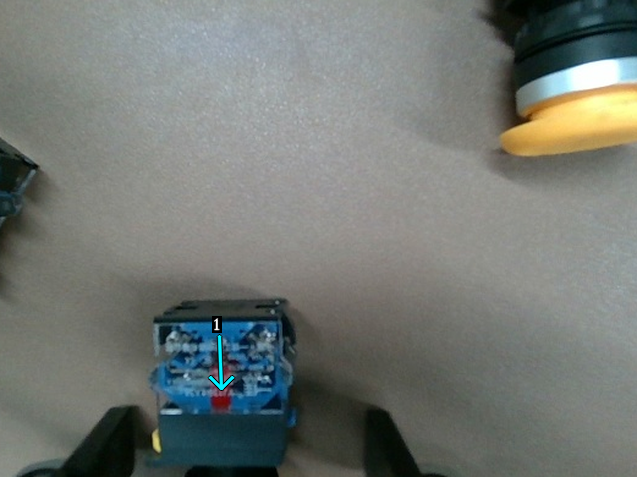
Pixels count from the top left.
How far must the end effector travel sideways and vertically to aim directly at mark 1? Left 0.5 centimetres, up 3.3 centimetres
